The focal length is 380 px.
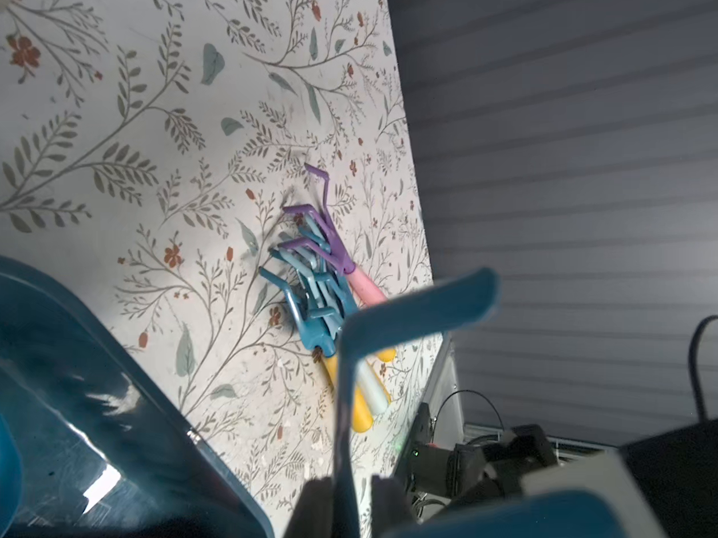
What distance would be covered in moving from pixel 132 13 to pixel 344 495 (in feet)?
0.845

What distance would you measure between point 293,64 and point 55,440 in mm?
313

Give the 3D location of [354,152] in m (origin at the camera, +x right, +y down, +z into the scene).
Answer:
(-0.006, -0.124, 0.445)

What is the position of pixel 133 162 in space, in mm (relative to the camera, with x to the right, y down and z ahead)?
(-127, -56, 214)

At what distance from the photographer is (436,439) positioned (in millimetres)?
695

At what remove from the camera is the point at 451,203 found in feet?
2.263

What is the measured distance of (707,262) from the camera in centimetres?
58.1

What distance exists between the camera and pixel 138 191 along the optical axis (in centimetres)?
21.5

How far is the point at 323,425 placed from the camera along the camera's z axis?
1.233ft

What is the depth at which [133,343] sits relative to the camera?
210 millimetres

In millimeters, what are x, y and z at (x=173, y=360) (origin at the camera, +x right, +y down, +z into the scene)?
(-114, 53, 232)

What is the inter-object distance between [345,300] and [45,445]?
0.241 m

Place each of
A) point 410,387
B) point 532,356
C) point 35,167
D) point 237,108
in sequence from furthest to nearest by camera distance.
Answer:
point 532,356 > point 410,387 > point 237,108 > point 35,167

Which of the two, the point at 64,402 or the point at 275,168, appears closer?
the point at 64,402

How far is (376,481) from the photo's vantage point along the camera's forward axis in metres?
0.094

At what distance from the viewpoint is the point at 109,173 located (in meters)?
0.202

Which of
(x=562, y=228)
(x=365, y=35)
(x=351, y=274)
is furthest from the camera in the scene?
(x=562, y=228)

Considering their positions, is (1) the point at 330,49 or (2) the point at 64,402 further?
(1) the point at 330,49

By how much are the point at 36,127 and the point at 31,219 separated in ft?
0.132

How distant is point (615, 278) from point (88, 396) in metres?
0.717

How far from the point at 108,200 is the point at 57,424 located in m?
0.106

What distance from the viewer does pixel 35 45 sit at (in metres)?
0.174
